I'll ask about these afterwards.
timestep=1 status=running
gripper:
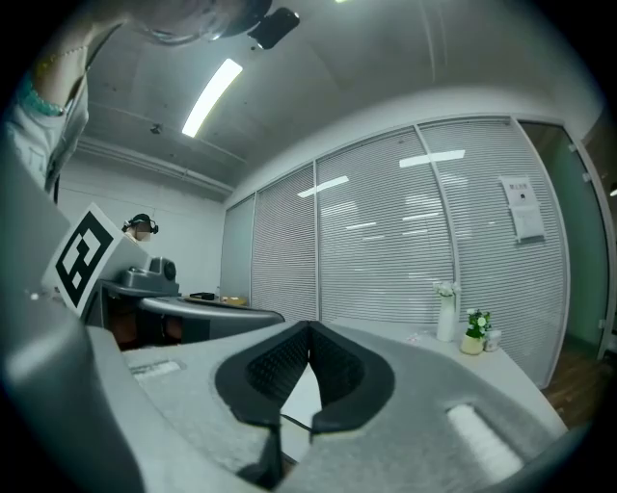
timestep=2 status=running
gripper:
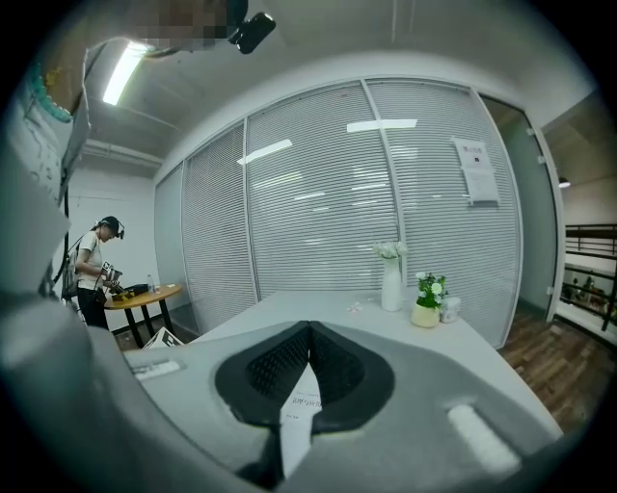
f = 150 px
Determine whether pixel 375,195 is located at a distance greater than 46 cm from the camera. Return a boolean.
True
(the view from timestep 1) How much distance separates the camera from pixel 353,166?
129.9 cm.
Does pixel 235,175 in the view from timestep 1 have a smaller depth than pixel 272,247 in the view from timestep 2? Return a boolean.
False
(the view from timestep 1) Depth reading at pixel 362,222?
117.9 cm.
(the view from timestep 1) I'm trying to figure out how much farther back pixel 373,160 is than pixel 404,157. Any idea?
16.1 cm.
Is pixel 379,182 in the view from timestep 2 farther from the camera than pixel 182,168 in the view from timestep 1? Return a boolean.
False
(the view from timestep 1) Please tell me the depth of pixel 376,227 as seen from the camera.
111.1 cm.
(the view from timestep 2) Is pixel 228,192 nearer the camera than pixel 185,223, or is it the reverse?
Pixel 228,192.
